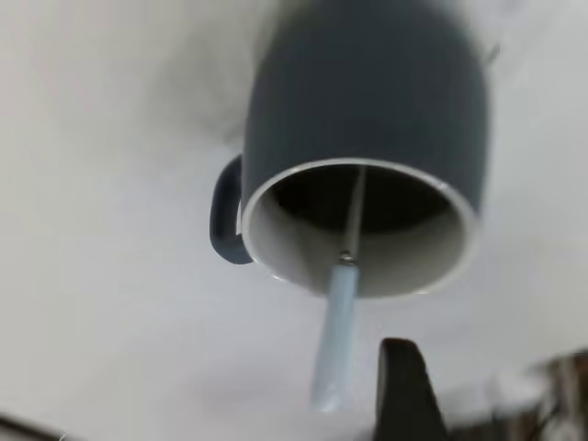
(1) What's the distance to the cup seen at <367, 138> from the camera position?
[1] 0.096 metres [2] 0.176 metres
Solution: [2]
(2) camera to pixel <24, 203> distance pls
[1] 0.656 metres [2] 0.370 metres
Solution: [2]
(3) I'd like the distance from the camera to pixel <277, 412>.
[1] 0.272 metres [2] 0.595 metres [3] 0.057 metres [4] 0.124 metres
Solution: [2]
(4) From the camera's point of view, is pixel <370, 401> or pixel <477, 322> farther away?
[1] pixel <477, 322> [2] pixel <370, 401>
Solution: [2]
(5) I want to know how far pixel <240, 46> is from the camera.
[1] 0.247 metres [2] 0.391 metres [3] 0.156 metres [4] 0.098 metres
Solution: [1]
